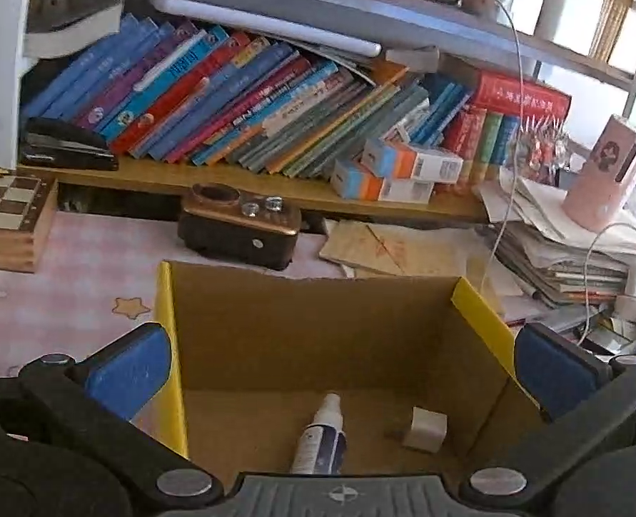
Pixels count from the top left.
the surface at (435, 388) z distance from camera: 43.9 cm
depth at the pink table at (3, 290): 43.7 cm
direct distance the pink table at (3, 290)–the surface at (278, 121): 42.8 cm
